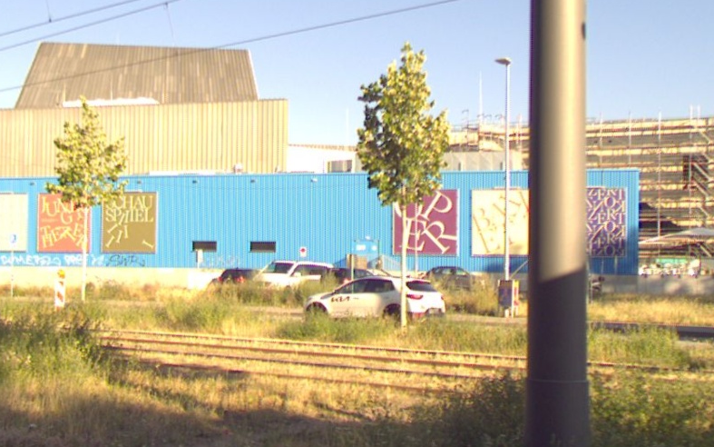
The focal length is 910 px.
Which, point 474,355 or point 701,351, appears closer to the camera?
point 474,355

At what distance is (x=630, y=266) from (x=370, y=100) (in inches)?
1753

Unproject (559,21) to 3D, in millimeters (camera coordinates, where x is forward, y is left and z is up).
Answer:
(5472, -1160, 1136)

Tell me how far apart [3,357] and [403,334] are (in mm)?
11197

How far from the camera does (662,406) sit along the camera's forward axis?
6.58 metres

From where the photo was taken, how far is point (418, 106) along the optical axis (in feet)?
63.7

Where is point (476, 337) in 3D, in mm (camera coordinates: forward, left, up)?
(17096, -2185, -2056)

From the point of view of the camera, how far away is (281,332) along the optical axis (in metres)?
17.8

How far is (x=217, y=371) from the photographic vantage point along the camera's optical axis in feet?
39.5

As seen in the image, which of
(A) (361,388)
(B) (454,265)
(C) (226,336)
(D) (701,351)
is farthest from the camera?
(B) (454,265)

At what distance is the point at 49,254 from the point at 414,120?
5281 centimetres

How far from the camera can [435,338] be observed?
17030 millimetres

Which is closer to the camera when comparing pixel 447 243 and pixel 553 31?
pixel 553 31

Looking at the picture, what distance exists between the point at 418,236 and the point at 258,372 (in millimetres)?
50852

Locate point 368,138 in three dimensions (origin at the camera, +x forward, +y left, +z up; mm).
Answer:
(19697, -225, 1769)

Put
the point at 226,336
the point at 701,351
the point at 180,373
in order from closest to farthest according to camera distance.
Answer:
the point at 180,373 → the point at 701,351 → the point at 226,336

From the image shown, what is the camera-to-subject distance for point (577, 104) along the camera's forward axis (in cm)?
550

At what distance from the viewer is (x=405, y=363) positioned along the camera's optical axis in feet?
44.2

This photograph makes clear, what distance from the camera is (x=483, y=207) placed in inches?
2442

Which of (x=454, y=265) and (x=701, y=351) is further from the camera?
(x=454, y=265)

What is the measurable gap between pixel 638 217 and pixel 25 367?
5535cm

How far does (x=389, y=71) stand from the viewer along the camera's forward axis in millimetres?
19385

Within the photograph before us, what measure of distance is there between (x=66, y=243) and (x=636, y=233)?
131 ft
